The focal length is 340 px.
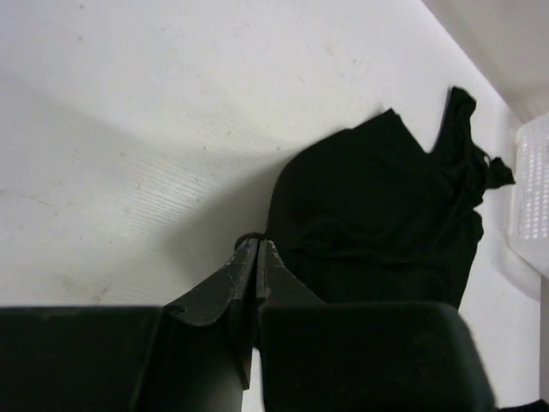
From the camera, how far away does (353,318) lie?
32mm

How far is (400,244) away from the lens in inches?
16.80

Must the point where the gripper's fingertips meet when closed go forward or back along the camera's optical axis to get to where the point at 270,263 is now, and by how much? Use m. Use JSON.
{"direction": "back", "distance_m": 0.039}

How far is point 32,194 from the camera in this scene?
214mm

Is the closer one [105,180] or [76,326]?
[76,326]

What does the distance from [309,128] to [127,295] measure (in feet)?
0.78

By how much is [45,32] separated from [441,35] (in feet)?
1.87

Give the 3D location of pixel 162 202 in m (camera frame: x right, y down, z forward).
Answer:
(-0.083, -0.007, 0.261)

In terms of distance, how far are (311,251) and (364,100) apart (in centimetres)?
20.8

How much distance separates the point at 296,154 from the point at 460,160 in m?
0.33

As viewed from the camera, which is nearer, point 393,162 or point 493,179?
point 393,162

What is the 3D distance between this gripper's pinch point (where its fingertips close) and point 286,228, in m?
0.18

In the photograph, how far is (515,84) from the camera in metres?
0.66

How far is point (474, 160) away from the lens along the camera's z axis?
21.59 inches

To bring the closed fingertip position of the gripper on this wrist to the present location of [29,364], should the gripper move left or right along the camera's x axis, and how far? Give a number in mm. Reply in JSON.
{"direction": "left", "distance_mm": 17}

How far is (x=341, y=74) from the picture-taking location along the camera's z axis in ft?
1.30

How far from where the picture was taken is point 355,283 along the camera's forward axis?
37.1cm

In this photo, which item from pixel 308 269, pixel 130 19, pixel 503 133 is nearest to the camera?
pixel 130 19

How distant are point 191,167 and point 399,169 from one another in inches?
11.18

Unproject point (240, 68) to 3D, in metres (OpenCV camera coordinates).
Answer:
(-0.026, -0.134, 0.314)

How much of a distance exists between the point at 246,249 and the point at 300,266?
211mm

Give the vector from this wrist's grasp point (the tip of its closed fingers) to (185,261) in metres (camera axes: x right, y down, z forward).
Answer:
(-0.061, 0.024, 0.118)

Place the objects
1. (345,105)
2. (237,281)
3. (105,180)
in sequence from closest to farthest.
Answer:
(237,281)
(105,180)
(345,105)

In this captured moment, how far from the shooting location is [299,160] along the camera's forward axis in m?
0.34

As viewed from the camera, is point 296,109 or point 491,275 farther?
point 491,275

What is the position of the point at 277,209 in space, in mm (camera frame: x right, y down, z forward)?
(9, -2, 321)

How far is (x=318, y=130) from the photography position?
0.36 meters
